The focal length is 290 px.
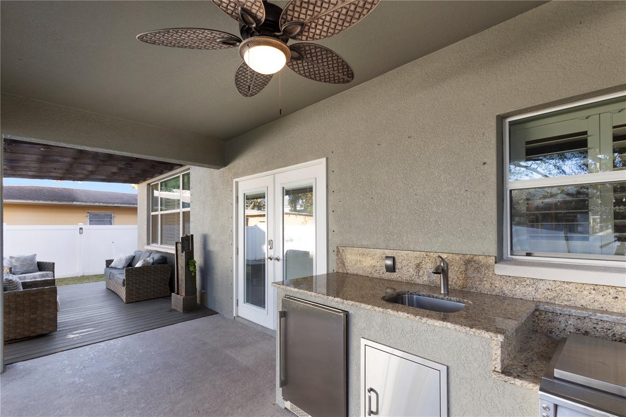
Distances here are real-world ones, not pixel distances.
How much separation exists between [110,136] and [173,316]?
2.85 m

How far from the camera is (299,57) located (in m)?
1.53

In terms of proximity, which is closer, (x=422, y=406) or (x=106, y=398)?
(x=422, y=406)

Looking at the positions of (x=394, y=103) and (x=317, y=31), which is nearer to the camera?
(x=317, y=31)

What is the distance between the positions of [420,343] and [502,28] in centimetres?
204

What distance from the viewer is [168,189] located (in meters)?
6.96

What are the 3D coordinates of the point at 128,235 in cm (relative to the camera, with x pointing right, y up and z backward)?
(-643, -93, -1016)

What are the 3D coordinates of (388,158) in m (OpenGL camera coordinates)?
(0.65, 0.43, -2.52)

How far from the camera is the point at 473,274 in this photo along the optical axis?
6.45ft

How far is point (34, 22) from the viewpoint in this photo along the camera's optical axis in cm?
184

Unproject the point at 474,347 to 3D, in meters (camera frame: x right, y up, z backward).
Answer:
(0.73, -0.62, -1.31)

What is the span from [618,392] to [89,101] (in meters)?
4.27

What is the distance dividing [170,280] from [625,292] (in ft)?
21.8

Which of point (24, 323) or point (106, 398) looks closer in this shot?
point (106, 398)

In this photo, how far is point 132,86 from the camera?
2703mm

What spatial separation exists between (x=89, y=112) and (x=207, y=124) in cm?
127

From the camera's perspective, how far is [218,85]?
8.98 ft

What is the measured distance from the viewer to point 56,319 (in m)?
4.11

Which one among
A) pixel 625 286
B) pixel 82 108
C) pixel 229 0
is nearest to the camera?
pixel 229 0

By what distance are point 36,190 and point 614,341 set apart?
50.9ft

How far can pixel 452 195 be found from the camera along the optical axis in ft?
6.95

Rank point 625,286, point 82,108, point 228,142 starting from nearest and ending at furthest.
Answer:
point 625,286
point 82,108
point 228,142

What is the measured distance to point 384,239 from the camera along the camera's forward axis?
252 cm
